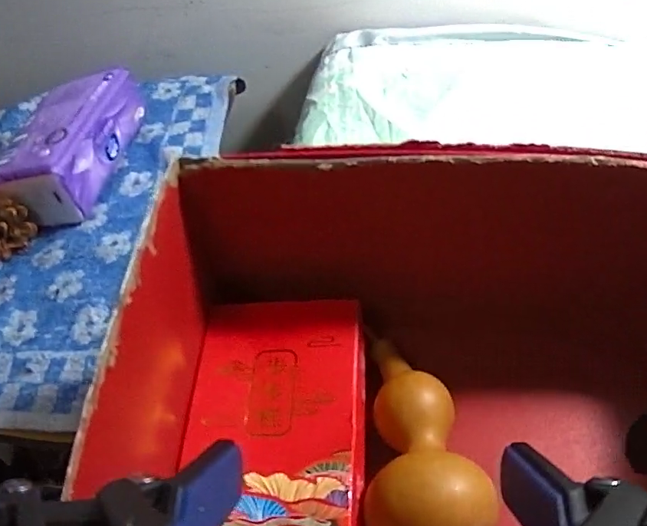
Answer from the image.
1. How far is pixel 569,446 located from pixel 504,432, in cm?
About 3.7 cm
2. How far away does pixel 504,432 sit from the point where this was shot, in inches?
About 11.1 in
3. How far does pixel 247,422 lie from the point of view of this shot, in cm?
About 25.6 cm
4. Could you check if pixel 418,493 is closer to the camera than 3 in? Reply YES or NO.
NO
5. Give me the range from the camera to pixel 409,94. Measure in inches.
About 20.2 in
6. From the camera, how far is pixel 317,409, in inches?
About 10.1 in
